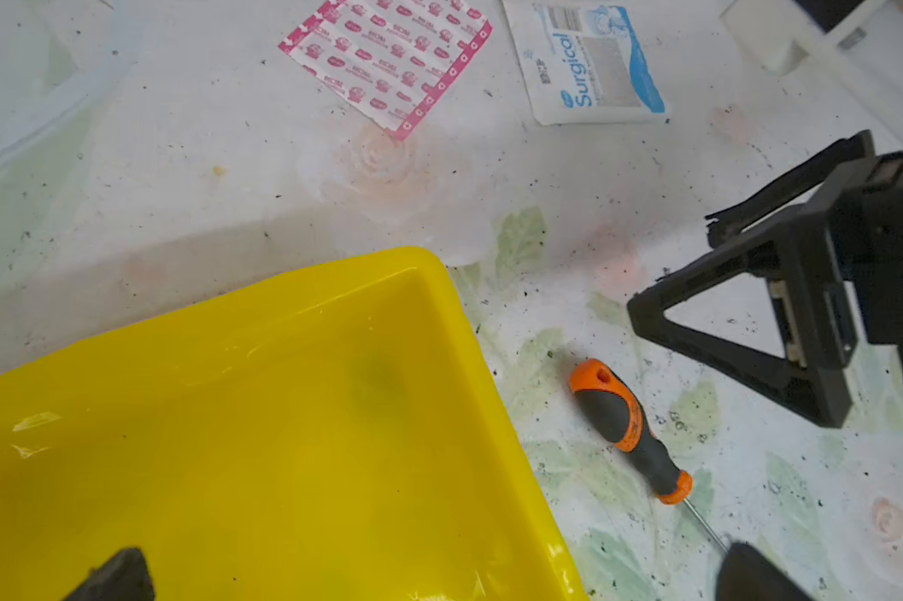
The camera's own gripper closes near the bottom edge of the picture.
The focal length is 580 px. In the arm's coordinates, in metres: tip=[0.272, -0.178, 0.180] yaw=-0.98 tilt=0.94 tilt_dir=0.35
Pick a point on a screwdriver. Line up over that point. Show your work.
Screwdriver: pixel (604, 396)
Going straight down, the gripper lands at: (308, 565)
Error right in the image ≈ 0.136 m
Error up in the image ≈ 0.069 m
Image right, in the arm's axes = (cos(yaw), sin(yaw)) = (cos(-0.98), sin(-0.98)) = (0.557, -0.830)
Image up, in the arm's axes = (-sin(yaw), cos(yaw)) = (0.830, 0.557)
Move = error right × image right + error up × image up = 0.136 × (0.557, -0.830) + 0.069 × (0.830, 0.557) = (0.133, -0.074) m
New position = tip + move = (0.272, -0.178) + (0.133, -0.074) = (0.405, -0.252) m
Distance to move = √(0.133² + (-0.074)²) = 0.152 m
Lined up before moving (within 0.02 m)? 0.152 ≥ 0.02, so no
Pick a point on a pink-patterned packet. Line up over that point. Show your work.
Pink-patterned packet: pixel (393, 37)
Going straight down, the gripper lands at: (308, 565)
Error right in the image ≈ 0.027 m
Error up in the image ≈ 0.271 m
Image right, in the arm's axes = (cos(yaw), sin(yaw)) = (cos(-0.98), sin(-0.98)) = (0.557, -0.830)
Image up, in the arm's axes = (-sin(yaw), cos(yaw)) = (0.830, 0.557)
Move = error right × image right + error up × image up = 0.027 × (0.557, -0.830) + 0.271 × (0.830, 0.557) = (0.240, 0.129) m
New position = tip + move = (0.272, -0.178) + (0.240, 0.129) = (0.512, -0.049) m
Distance to move = √(0.240² + 0.129²) = 0.272 m
Lined up before moving (within 0.02 m)? 0.272 ≥ 0.02, so no
